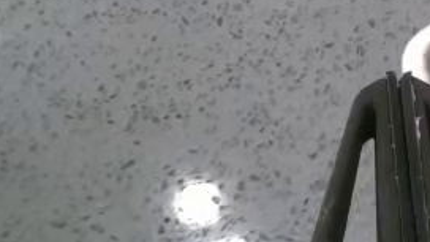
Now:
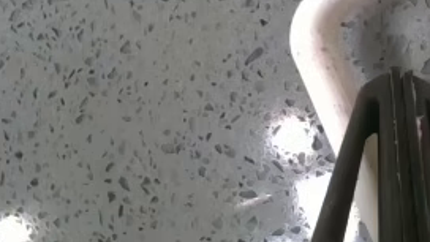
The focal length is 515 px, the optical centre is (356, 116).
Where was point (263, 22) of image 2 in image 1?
[137, 141]
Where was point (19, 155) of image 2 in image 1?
out of view
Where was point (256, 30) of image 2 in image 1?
[132, 146]
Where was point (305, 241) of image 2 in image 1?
out of view
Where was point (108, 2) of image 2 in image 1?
[26, 113]
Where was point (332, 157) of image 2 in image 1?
[172, 237]
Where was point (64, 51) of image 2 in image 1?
out of view
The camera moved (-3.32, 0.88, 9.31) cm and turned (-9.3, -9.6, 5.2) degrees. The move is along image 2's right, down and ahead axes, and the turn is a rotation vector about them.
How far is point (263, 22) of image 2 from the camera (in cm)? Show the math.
Same point in image 1: (137, 141)
Lens distortion: small
Without the rotation = (137, 141) rotated by (9.3, 9.6, -5.2) degrees = (232, 73)
Shift in y = 73 - 22 = 51 px
Pixels from centre = 73 - 116 = -43 px
Depth = (focal length * move down - pixels from centre * move ahead) / shift = (515 * 0.88 - (-43) * 9.31) / 51 = (453.2 - (-400.33)) / 51 = 853.53 / 51 = 16.7 cm
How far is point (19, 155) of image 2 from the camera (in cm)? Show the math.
Same point in image 1: out of view, so can't triangulate
Estimated depth ≈ 19.3 cm
